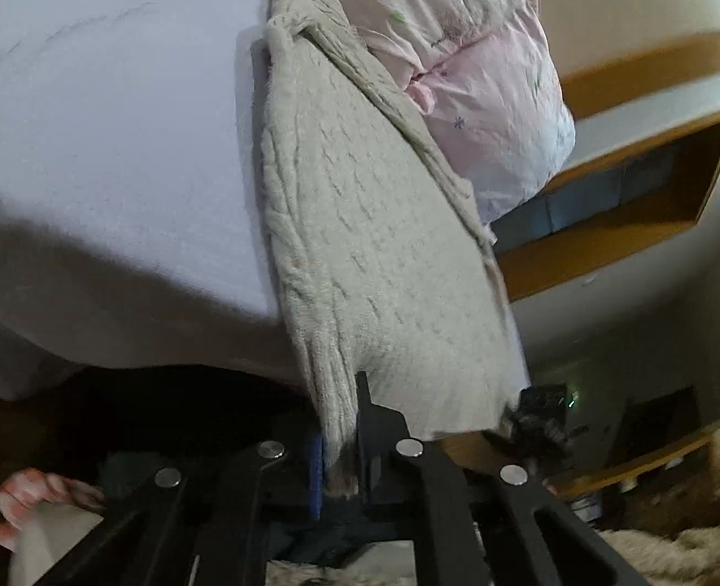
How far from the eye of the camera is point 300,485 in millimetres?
66

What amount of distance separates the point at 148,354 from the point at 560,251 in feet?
7.16

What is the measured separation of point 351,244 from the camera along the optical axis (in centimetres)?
13.1

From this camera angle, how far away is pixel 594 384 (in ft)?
10.37

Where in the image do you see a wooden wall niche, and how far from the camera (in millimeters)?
[615,190], 1505 millimeters

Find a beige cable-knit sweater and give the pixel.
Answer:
(370, 228)

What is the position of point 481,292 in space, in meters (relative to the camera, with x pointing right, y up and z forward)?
(0.146, 0.002, 0.387)

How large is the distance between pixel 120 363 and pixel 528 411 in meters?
0.49

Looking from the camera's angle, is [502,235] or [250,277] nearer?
[250,277]

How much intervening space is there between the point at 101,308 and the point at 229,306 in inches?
1.25

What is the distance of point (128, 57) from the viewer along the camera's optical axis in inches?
2.50

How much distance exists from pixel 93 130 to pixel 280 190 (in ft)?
0.19

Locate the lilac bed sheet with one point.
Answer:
(70,136)

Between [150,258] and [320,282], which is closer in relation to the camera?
[150,258]

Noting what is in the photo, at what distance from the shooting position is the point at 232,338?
83 millimetres

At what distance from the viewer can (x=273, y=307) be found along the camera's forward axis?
0.289 ft

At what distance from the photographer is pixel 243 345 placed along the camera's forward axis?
87 mm

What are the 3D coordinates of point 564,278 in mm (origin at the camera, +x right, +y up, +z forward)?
(1246, 94, 1780)

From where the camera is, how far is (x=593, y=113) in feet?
2.22
